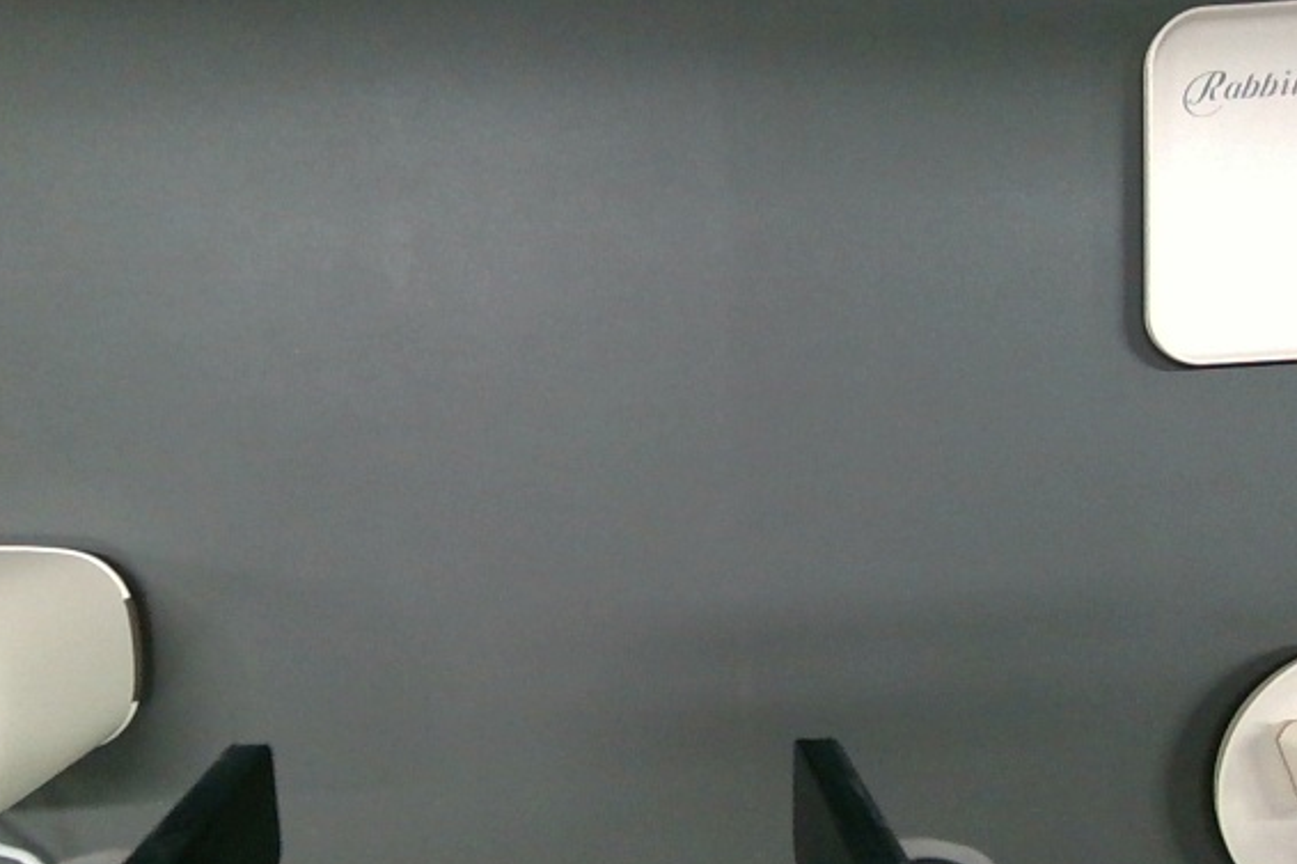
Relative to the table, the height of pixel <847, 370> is 0.0 cm.
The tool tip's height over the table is 42.5 cm.
